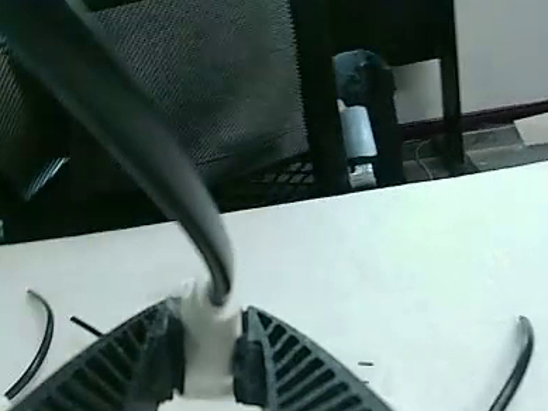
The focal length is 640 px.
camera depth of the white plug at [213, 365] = 12.8 cm
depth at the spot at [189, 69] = 59.8 cm
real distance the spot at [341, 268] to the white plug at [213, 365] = 26.8 cm
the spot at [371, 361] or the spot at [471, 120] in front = the spot at [371, 361]
